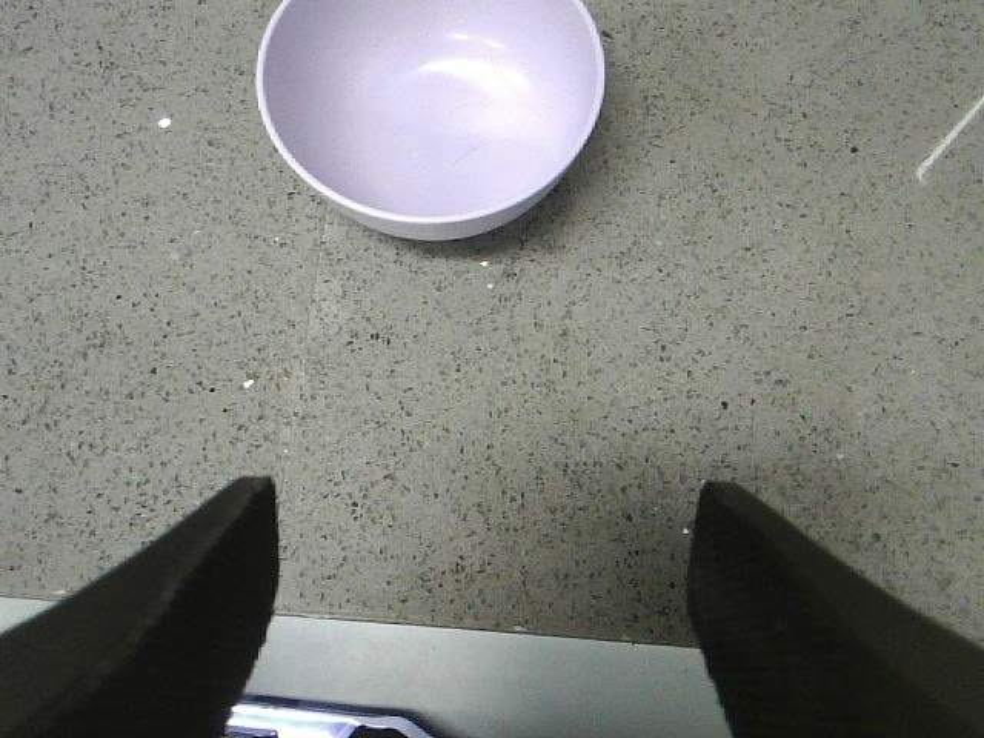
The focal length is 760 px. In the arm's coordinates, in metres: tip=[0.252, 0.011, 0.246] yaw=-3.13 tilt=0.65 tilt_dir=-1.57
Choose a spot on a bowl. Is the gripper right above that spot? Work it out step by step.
Bowl: pixel (432, 116)
Going straight down, the gripper lands at: (474, 550)
Offset right in the image ≈ -0.023 m
Offset up in the image ≈ 0.188 m
Image right, in the arm's axes = (cos(yaw), sin(yaw)) = (cos(-3.13), sin(-3.13)) = (-1.000, -0.012)
Image up, in the arm's axes = (-sin(yaw), cos(yaw)) = (0.012, -1.000)
Move = offset right × image right + offset up × image up = -0.023 × (-1.000, -0.012) + 0.188 × (0.012, -1.000) = (0.025, -0.188) m
Goal = tip + move = (0.252, 0.011) + (0.025, -0.188) = (0.277, -0.177) m
Distance to move = √(0.025² + (-0.188)²) = 0.190 m
Lined up (within 0.02 m)? 0.190 ≥ 0.02, so no
